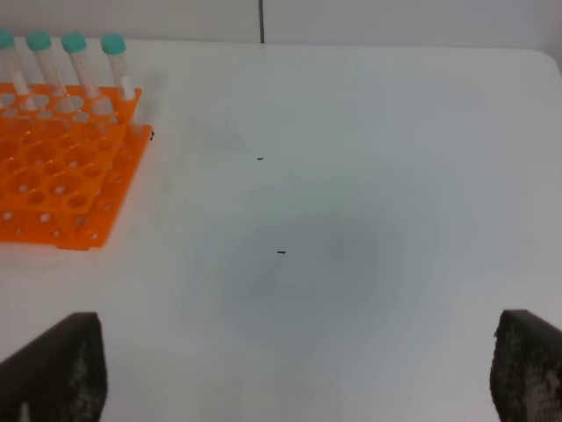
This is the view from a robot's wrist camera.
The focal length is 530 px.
For the fingers to line up with the teal-green cap located at (111, 41), the hand should shift fourteen centimetres left.
Along the tool axis, the teal-green cap located at (111, 41) sits beyond the tool tip by forty-one centimetres.
Looking through the wrist camera, the vertical separation between the gripper's forward line and the teal-green cap located at (111, 41) is three centimetres up.
